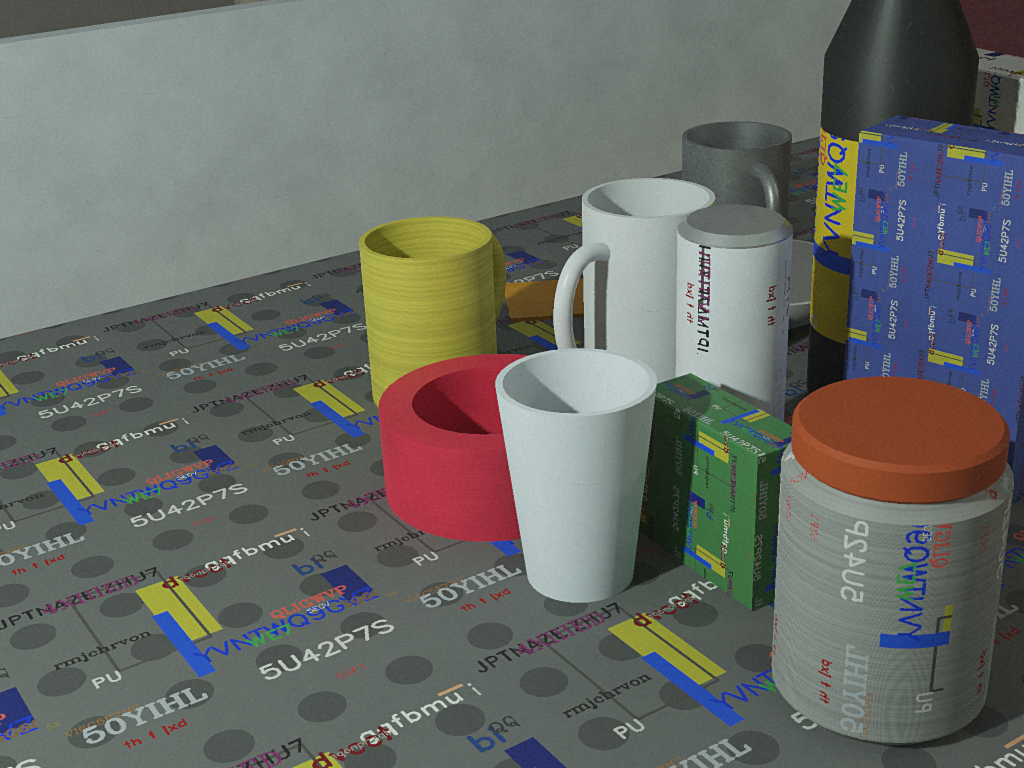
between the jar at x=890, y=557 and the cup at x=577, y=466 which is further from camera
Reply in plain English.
It's the cup.

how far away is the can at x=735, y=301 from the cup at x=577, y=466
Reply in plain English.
approx 124 mm

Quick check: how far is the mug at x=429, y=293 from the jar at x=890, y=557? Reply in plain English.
Straight line: 335 mm.

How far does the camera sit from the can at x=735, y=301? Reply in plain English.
It's about 639 mm away.

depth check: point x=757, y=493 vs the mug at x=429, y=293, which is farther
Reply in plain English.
The mug at x=429, y=293.

